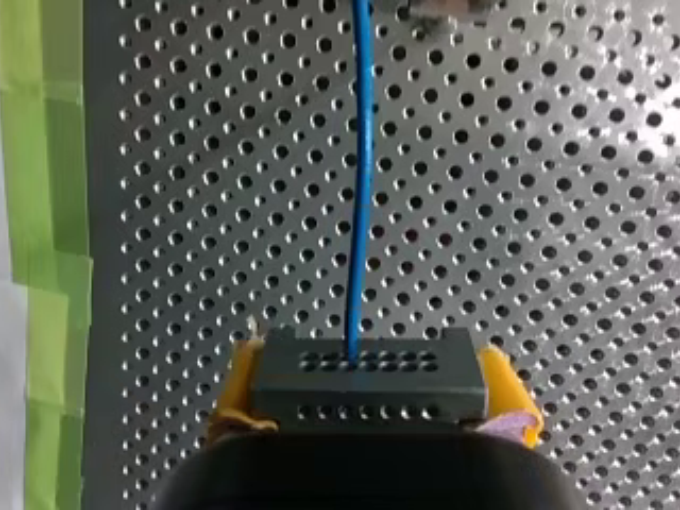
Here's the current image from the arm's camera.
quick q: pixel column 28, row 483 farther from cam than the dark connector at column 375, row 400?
yes
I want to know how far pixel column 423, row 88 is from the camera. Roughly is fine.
0.35 m from the camera.
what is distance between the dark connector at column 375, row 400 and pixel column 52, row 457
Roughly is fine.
Just about 0.41 m.
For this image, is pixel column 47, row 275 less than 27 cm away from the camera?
no
